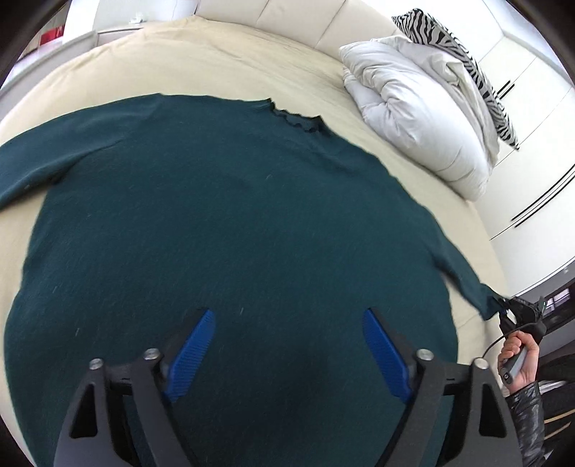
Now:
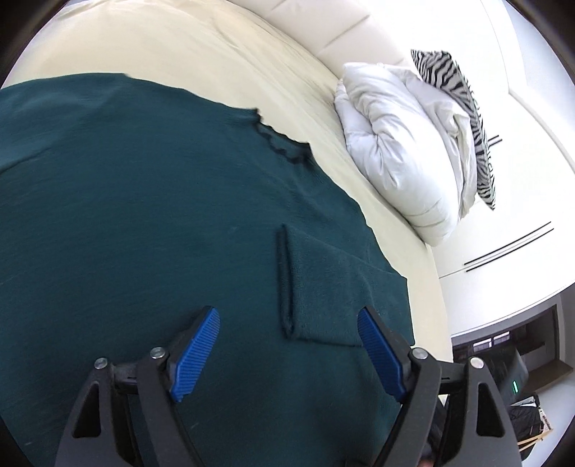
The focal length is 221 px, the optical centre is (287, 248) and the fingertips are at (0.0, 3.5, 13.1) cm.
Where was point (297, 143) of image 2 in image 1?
[311, 118]
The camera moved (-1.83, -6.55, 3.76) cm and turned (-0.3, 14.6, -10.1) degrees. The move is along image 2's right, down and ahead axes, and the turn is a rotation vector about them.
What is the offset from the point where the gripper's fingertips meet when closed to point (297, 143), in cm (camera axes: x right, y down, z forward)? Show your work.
Match in image 1: (311, 118)
Lens distortion: too large to triangulate
Estimated depth ≈ 26.5 cm
Right of the camera ≈ 1.4 cm
Down from the camera ≈ -13.7 cm
Offset = (right, down, depth) − fingertips = (1.4, -13.7, 26.5) − (0.0, 3.5, 13.1) = (1.4, -17.2, 13.4) cm
Would the fingertips close on that exact spot? no
